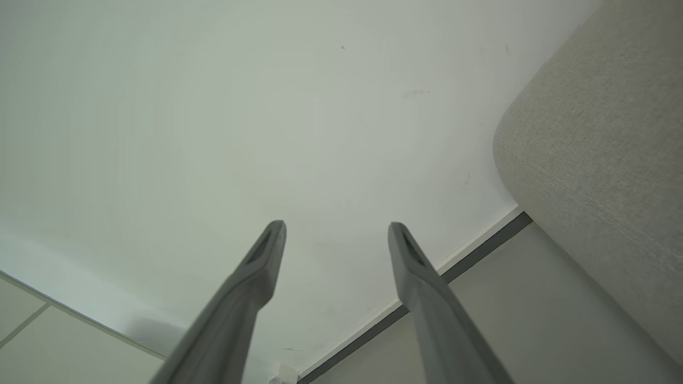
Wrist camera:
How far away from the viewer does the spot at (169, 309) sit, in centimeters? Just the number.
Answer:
90.6
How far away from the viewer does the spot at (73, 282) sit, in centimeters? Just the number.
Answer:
87.7
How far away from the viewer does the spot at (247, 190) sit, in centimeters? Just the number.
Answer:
65.2
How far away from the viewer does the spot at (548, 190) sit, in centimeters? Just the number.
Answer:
28.5
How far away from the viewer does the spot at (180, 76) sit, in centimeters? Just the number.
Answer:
52.9
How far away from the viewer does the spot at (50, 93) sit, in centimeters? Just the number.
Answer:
55.4
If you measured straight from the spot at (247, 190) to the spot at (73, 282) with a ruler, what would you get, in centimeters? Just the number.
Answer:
80.5
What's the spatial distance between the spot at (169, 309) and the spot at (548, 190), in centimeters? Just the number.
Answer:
110.4
